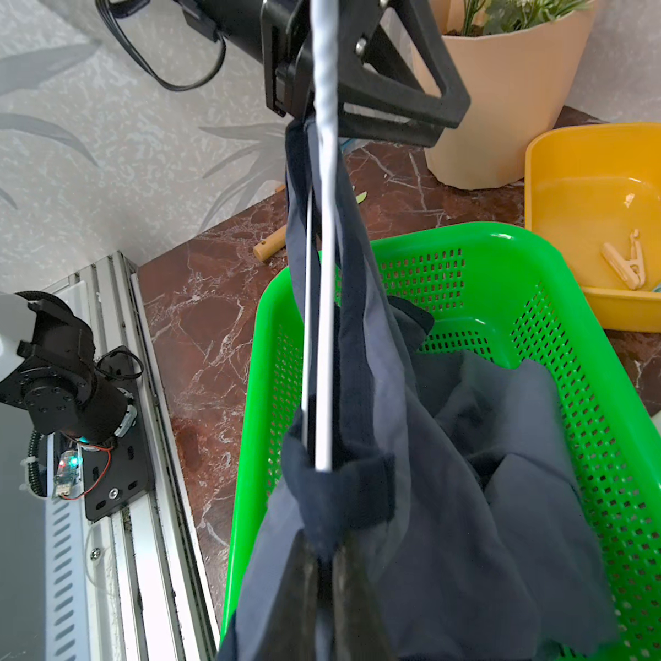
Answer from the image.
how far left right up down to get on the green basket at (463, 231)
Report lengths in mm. Right: 129 mm / up: 12 mm
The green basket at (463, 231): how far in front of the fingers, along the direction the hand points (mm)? 288 mm
